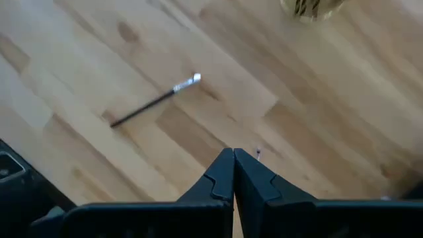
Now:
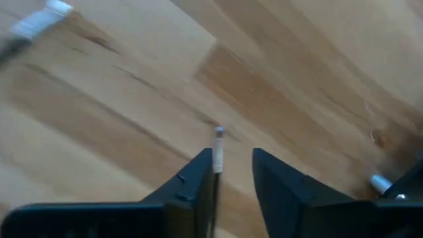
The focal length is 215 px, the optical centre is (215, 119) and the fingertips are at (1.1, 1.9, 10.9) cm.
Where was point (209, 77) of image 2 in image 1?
[271, 119]
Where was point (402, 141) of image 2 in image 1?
[402, 174]
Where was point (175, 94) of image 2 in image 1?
[250, 127]
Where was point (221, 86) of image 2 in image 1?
[277, 125]
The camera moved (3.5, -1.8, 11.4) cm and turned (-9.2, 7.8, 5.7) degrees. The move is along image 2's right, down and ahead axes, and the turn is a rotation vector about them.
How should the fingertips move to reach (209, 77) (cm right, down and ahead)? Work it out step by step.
Match in image 1: (271, 119)
Lens distortion: small
Corrected for the turn = (271, 119) rotated by (9.2, -7.8, -5.7) degrees = (239, 81)
Parallax in x = 239 − 209 = 30 px
Pixels from centre = 239 − 215 = 24 px
Depth = (focal length × move right − pixels from centre × move ahead) / parallax = (215 × 3.5 − 24 × 11.4) / 30 = (752.5 − 273.6) / 30 = 478.9 / 30 = 16.0 cm
Right of the camera = (x − centre x) × depth / focal length = (209 − 215) × 16.0 / 215 = -0.4 cm
Down from the camera = (y − centre y) × depth / focal length = (77 − 119) × 16.0 / 215 = -3.1 cm
Offset = (right, down, depth) − fingertips = (-0.4, -3.1, 16.0) − (1.1, 1.9, 10.9) = (-1.5, -5.0, 5.1) cm
Would closing now pinch that exact spot? no
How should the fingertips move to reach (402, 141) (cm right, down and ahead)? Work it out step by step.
Match in image 1: (402, 174)
Lens distortion: small
Corrected for the turn = (402, 174) rotated by (9.2, -7.8, -5.7) degrees = (355, 120)
Parallax in x = 355 − 402 = -47 px
Pixels from centre = 355 − 215 = 140 px
Depth = (focal length × move right − pixels from centre × move ahead) / parallax = (215 × 3.5 − 140 × 11.4) / (-47) = (752.5 − 1596) / (-47) = -843.5 / (-47) = 17.9 cm
Right of the camera = (x − centre x) × depth / focal length = (402 − 215) × 17.9 / 215 = 15.6 cm
Down from the camera = (y − centre y) × depth / focal length = (141 − 119) × 17.9 / 215 = 1.8 cm
Offset = (right, down, depth) − fingertips = (15.6, 1.8, 17.9) − (1.1, 1.9, 10.9) = (14.5, -0.1, 7.0) cm
Would closing now pinch that exact spot? no
